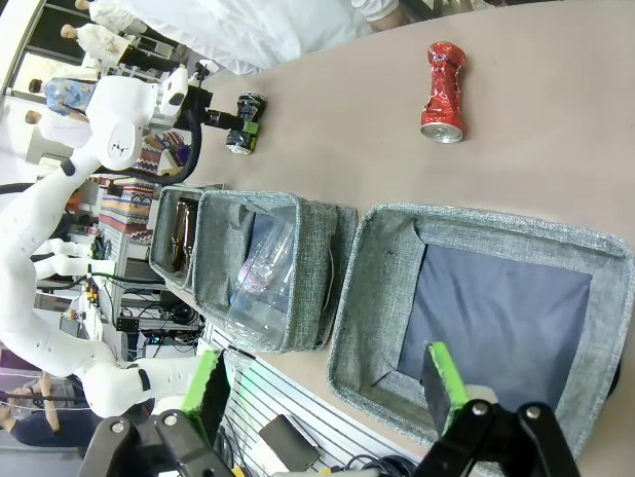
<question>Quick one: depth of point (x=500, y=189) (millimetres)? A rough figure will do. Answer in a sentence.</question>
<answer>Measured from the camera, point (x=500, y=189) is 380 mm away.</answer>
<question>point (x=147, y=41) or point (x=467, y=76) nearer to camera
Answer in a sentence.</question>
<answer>Between point (x=147, y=41) and point (x=467, y=76), the one more in the foreground is point (x=467, y=76).</answer>
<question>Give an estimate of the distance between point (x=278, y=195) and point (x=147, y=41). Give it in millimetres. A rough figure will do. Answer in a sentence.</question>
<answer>A straight line from point (x=278, y=195) to point (x=147, y=41) would be 4909 mm long.</answer>
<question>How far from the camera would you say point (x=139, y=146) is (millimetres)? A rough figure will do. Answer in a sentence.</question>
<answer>Point (x=139, y=146) sits 624 mm from the camera.</answer>
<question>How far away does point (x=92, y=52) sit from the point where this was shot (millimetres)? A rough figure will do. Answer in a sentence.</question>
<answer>In camera coordinates, point (x=92, y=52) has a depth of 3426 mm.</answer>
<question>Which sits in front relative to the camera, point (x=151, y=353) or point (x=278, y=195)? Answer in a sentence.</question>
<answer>Of point (x=151, y=353) and point (x=278, y=195), the camera is closer to point (x=278, y=195).</answer>
